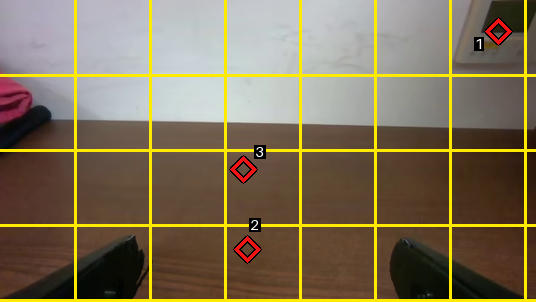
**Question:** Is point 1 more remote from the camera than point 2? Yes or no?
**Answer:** yes

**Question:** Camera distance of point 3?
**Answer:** That's 18.1 inches.

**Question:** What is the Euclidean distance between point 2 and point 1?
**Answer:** About 22.8 inches.

